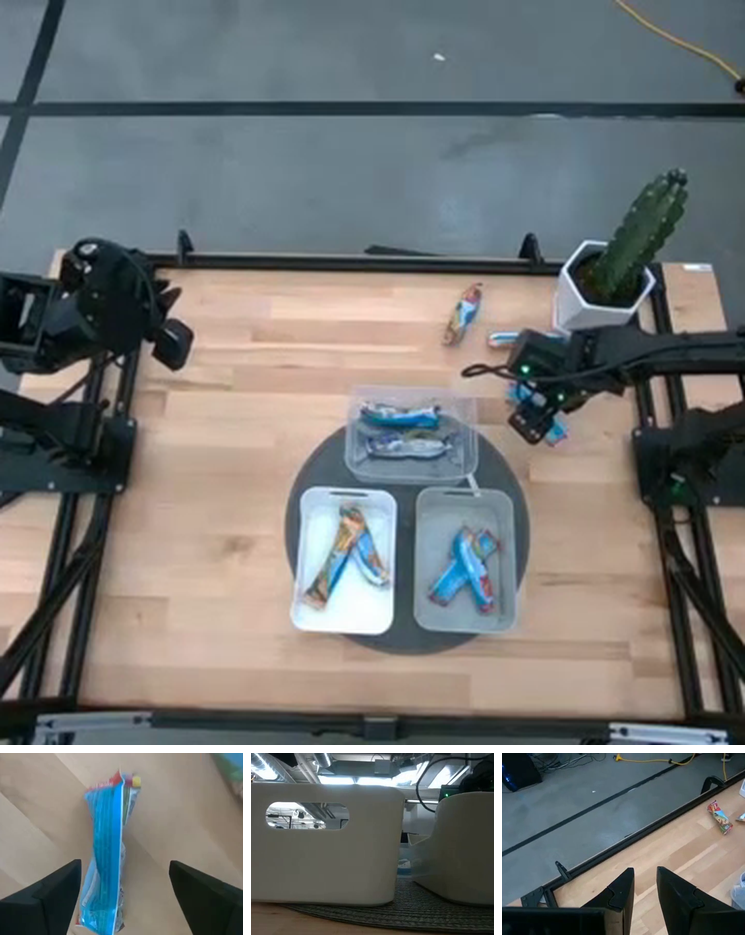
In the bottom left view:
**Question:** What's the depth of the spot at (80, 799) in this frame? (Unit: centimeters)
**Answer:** around 12.3 cm

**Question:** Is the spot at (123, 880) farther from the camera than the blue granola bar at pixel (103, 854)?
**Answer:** yes

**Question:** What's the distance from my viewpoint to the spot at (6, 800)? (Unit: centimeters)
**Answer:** around 11.7 cm

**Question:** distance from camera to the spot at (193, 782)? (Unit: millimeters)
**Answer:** around 130 mm

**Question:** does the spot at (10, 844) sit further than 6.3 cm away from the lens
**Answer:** yes

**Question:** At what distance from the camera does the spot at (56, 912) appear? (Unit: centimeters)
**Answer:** around 7.1 cm

